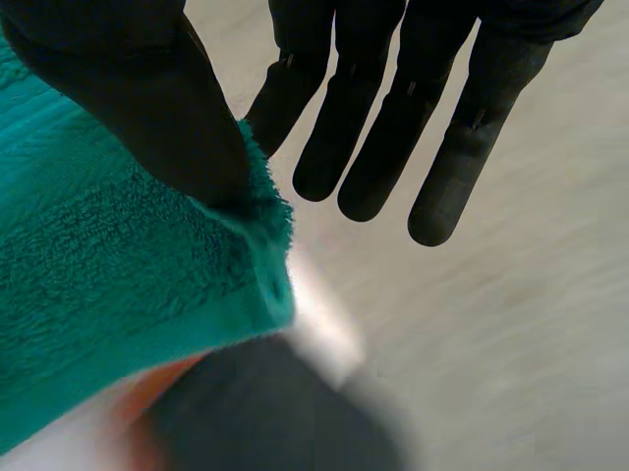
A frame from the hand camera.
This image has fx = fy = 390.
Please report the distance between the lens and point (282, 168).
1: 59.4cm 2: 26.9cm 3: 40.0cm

1

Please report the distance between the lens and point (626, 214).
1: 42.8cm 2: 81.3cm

1

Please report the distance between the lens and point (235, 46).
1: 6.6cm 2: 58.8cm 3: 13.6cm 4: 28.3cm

2

